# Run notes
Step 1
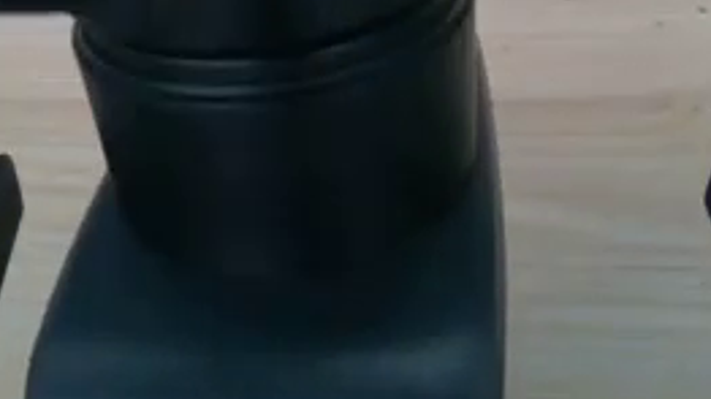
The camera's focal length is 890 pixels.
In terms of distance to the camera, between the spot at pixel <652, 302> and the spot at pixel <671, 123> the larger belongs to the spot at pixel <671, 123>.
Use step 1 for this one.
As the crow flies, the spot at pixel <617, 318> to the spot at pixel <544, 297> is 0.7 inches.
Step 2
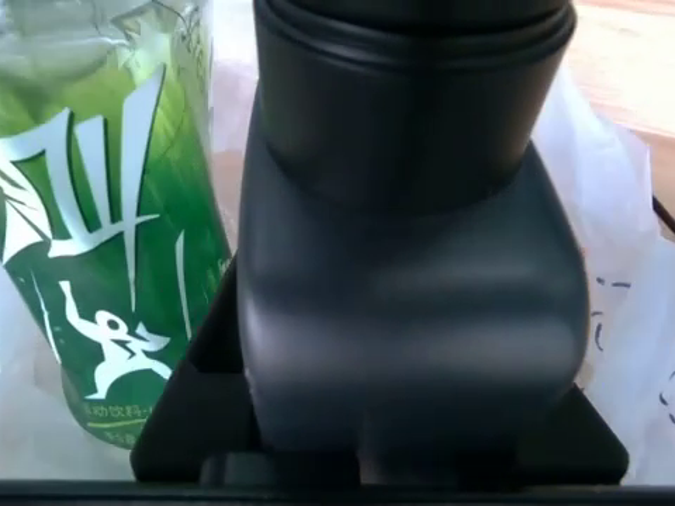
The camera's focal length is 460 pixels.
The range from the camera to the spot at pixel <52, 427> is 5.4 inches.
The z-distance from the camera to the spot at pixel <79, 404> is 5.1 inches.
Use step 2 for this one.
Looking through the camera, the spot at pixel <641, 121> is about 14.9 inches away.
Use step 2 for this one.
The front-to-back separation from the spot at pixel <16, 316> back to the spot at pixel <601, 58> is 9.3 inches.
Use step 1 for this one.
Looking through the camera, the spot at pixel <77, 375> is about 3.3 inches away.
